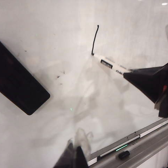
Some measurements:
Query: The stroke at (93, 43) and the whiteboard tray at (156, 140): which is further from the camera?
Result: whiteboard tray
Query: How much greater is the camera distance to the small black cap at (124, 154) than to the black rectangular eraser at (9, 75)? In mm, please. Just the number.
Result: 230
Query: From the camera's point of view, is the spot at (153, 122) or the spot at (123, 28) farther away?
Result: spot at (153, 122)
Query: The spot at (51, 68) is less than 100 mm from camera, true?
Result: No
